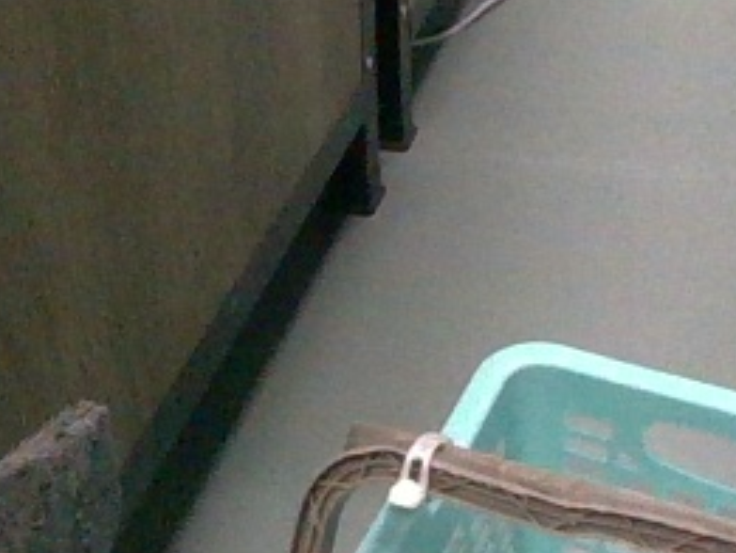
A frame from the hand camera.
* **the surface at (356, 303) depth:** 92.8 cm.
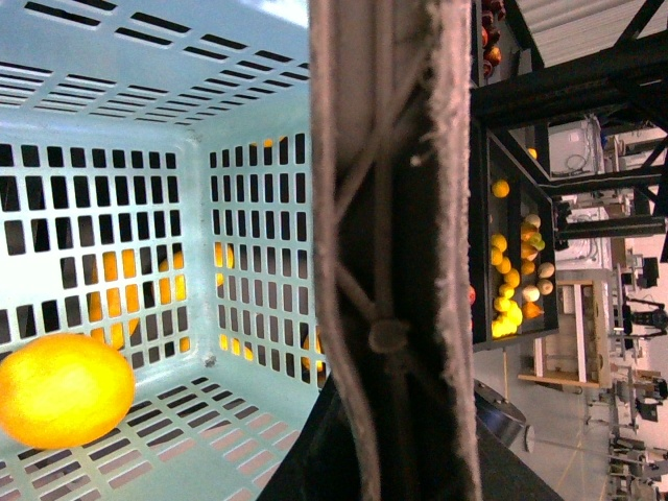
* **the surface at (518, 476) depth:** 5.6 cm.
